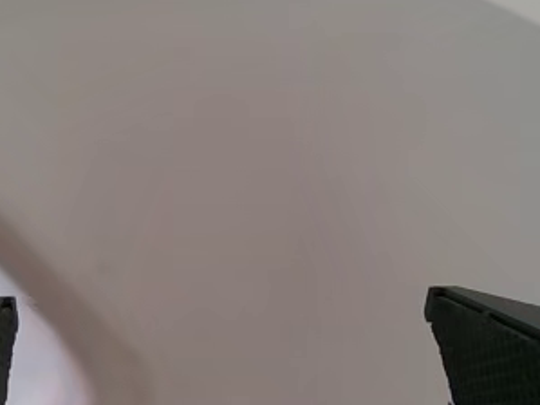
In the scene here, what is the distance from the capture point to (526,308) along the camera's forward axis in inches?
3.55

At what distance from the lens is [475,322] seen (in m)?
0.092

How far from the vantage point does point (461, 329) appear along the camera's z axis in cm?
9.6

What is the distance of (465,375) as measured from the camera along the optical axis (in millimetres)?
95

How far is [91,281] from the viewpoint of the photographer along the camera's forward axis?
19.1cm
